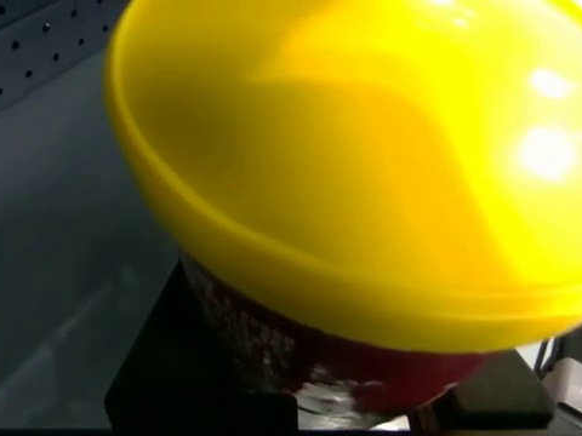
At what distance from the camera does the spot at pixel (20, 222) appear? 24.1 centimetres.
At what distance from the camera does the spot at pixel (109, 170) appear? 27.0 centimetres.
At what distance from the camera does the spot at pixel (9, 237) appear? 23.5 centimetres.
At what distance from the camera does the spot at pixel (46, 338) appear? 21.2 centimetres.
